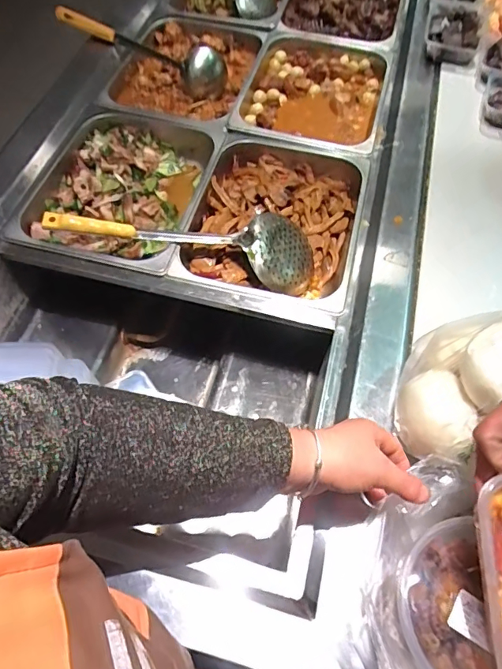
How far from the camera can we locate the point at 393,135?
0.813 metres

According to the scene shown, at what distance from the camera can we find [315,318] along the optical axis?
0.634 m

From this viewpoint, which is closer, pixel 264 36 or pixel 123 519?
pixel 123 519

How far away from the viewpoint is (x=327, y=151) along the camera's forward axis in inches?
31.75

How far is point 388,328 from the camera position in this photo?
610 millimetres

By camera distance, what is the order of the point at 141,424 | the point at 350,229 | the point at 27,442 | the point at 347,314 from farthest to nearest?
the point at 350,229, the point at 347,314, the point at 141,424, the point at 27,442

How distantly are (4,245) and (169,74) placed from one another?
511mm

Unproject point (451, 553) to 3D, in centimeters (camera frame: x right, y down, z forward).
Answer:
(17.4, 19.1, 40.8)

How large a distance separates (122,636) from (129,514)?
163 mm

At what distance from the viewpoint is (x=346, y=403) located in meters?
0.570

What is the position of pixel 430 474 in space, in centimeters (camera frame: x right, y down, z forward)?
(18.0, 14.0, 47.0)

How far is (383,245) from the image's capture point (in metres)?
0.683

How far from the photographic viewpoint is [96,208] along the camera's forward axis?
76.7 centimetres

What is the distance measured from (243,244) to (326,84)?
490mm

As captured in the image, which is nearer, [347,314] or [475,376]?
[475,376]

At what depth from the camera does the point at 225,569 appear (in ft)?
1.592

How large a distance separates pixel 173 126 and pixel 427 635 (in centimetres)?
81.7

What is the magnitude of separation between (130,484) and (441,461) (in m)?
0.303

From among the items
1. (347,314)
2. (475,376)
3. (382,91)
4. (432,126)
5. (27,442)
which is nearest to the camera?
(27,442)

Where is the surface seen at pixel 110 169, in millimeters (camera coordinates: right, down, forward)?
(-232, -274, 778)

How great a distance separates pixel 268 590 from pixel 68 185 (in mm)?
666

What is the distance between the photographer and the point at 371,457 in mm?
419

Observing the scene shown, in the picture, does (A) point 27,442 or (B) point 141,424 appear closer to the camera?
(A) point 27,442
